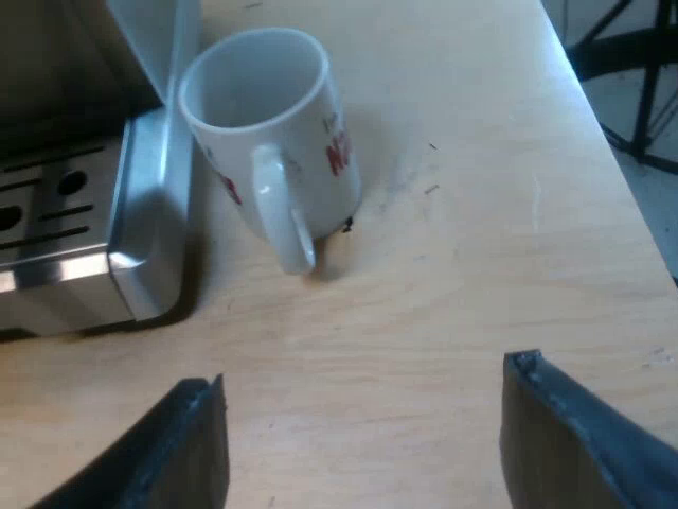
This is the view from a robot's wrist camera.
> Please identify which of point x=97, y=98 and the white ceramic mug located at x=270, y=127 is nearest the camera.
the white ceramic mug located at x=270, y=127
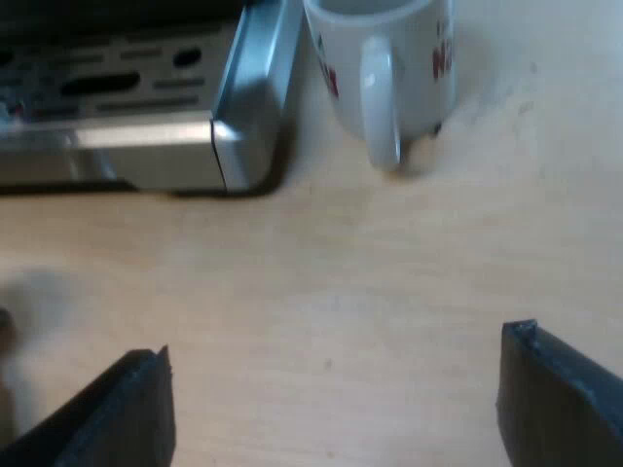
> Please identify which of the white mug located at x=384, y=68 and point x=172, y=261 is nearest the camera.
the white mug located at x=384, y=68
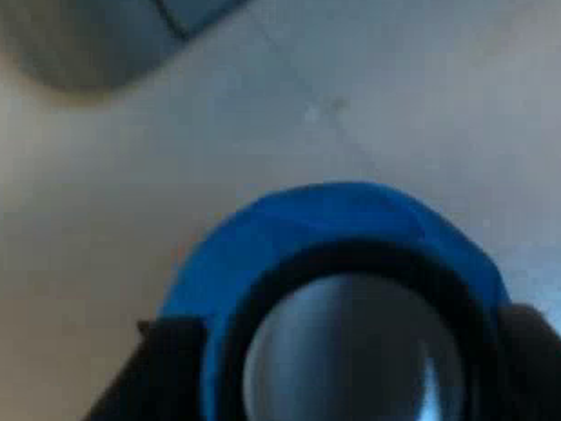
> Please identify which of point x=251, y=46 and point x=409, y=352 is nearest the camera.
point x=409, y=352
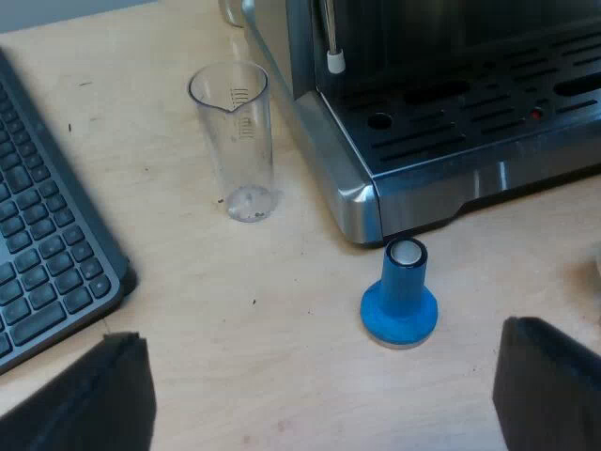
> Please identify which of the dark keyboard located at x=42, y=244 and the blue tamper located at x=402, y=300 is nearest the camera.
the blue tamper
